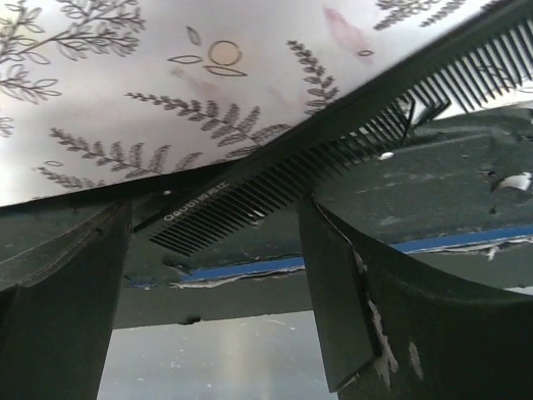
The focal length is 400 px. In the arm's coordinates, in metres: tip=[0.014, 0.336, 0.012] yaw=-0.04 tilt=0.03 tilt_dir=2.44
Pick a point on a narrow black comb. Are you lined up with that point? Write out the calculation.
Narrow black comb: at (489, 55)
Going straight down, the gripper lands at: (216, 206)
Gap right in the picture ≈ 0.066 m
Gap up in the picture ≈ 0.070 m
Picture right, in the arm's axes = (cos(yaw), sin(yaw)) = (cos(-0.04), sin(-0.04)) = (0.999, -0.040)
Picture up, in the arm's axes = (-sin(yaw), cos(yaw)) = (0.040, 0.999)
Move = gap right × picture right + gap up × picture up = 0.066 × (0.999, -0.040) + 0.070 × (0.040, 0.999) = (0.069, 0.067) m
Target = tip + move = (0.014, 0.336) + (0.069, 0.067) = (0.083, 0.403) m
Length of the move = √(0.069² + 0.067²) = 0.096 m
Lined up (within 0.02 m)? 0.096 ≥ 0.02, so no
